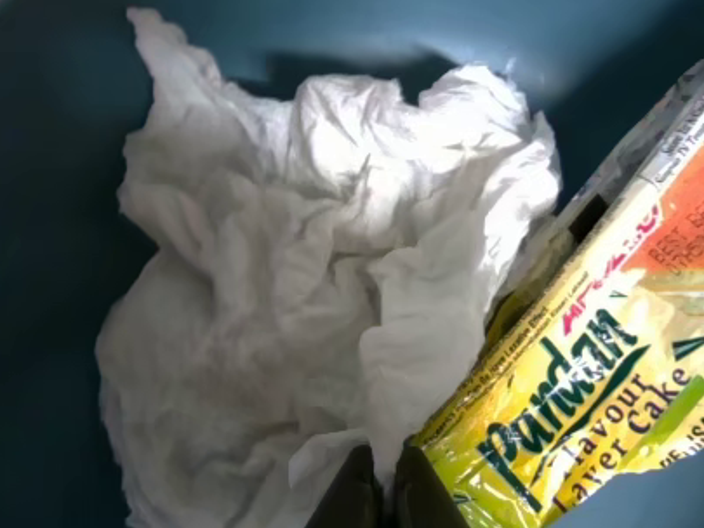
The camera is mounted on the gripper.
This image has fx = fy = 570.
point (647, 410) ↔ point (517, 77) distance (centimeters) = 7.9
d(point (586, 442), point (131, 158)) (centimeters) = 10.6
point (275, 395) distance from lens (centimeters) = 10.6
point (131, 158) depth (centimeters) = 11.5
